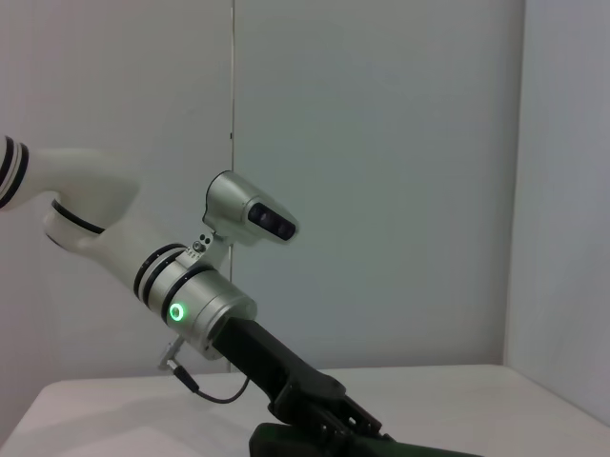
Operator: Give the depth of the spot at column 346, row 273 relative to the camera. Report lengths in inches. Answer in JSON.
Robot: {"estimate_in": 29.0}
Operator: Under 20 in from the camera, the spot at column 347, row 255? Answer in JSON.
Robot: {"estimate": false}
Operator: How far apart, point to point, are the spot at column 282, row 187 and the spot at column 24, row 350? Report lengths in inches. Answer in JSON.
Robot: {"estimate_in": 13.9}
